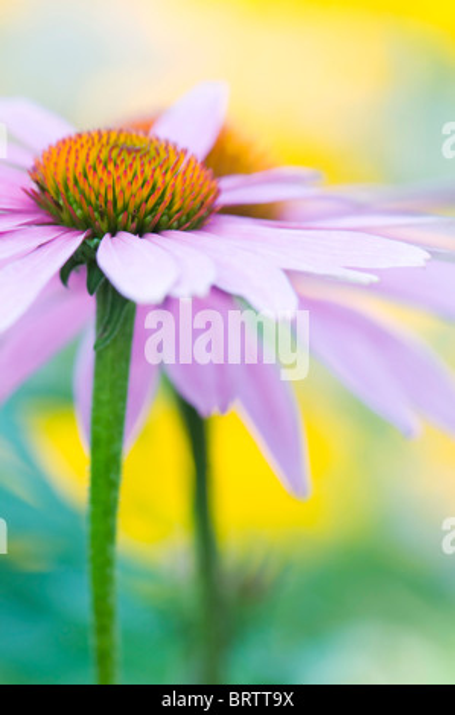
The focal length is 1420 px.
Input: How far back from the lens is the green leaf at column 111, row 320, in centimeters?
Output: ~24.5 cm.
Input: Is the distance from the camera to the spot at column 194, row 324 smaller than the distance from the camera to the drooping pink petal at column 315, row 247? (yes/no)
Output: No.
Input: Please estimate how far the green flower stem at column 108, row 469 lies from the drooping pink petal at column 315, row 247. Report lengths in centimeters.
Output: ~5.4 cm.
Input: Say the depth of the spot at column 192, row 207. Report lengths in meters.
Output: ~0.265 m.
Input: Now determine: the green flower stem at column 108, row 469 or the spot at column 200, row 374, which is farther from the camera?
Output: The spot at column 200, row 374.
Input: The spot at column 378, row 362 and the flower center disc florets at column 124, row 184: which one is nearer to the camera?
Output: The flower center disc florets at column 124, row 184.
